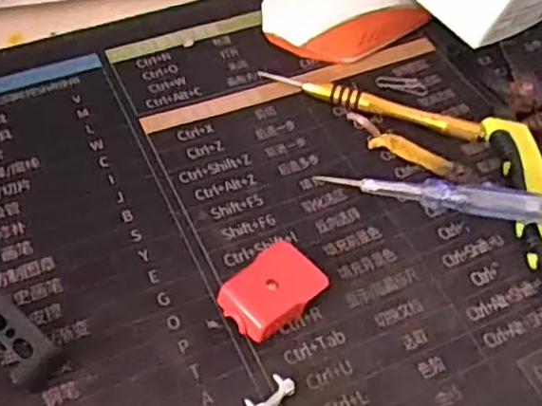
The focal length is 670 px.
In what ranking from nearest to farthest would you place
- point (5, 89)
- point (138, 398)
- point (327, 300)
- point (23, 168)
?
point (138, 398) → point (327, 300) → point (23, 168) → point (5, 89)

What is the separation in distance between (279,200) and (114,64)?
0.12m

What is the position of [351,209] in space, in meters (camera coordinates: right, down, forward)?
(0.037, 0.003, 0.313)

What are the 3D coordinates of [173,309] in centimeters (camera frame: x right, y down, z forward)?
(-4.0, 4.4, 27.6)

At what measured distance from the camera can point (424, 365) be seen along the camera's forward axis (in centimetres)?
27.4

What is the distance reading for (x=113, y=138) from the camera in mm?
328

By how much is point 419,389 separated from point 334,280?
2.18 inches

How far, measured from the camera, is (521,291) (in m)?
0.29

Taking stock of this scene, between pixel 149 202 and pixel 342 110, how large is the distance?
11.3 cm

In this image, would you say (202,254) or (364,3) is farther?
(364,3)

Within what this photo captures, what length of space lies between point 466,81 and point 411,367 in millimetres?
169

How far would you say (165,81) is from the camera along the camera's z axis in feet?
1.17

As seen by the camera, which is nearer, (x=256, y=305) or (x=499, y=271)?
(x=256, y=305)

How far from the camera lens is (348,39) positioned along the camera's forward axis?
1.193 feet

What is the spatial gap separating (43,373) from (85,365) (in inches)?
0.64

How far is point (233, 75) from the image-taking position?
14.28 inches

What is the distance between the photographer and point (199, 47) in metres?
0.37

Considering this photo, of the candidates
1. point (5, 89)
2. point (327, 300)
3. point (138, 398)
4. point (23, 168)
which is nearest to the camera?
point (138, 398)

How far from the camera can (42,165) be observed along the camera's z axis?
316mm

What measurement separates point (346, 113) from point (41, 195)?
0.16 meters

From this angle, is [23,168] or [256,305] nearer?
[256,305]

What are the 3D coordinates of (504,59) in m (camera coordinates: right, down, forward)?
(0.129, -0.080, 0.382)

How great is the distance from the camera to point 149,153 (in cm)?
32.5
